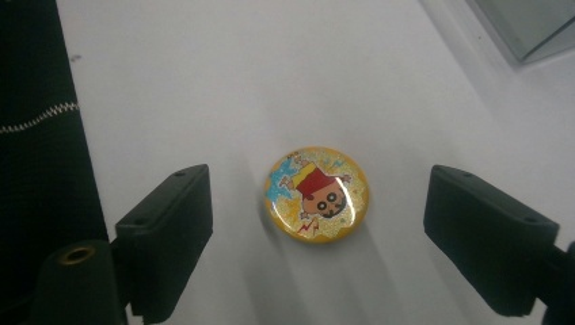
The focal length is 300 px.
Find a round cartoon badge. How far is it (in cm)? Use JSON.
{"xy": [316, 183], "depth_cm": 12.3}
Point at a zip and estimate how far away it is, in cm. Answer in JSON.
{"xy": [64, 107], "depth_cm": 14.4}
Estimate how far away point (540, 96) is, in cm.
15.1
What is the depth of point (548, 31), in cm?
12.9
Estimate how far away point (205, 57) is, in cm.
15.0
